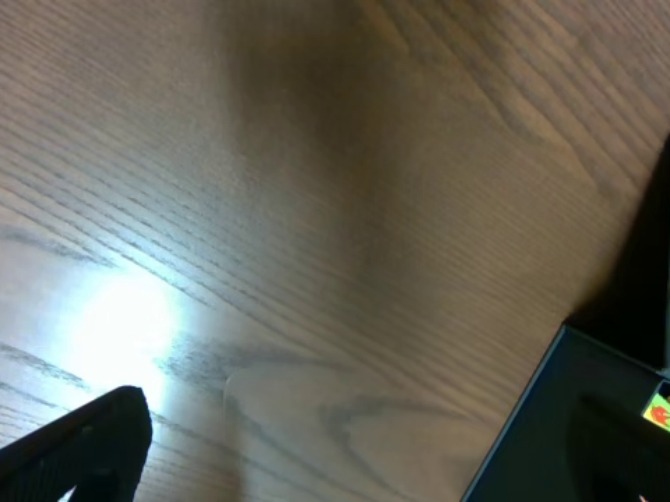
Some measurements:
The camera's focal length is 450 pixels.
- Tell me how far into the scene point 508,128 sits, measured from the camera. [inches]
- That's 10.9 in.
- what depth is point 480,413 at
[inches]
- 12.5 in, roughly.
- What's the camera depth reading for point 546,265? [inches]
- 12.0 in from the camera.
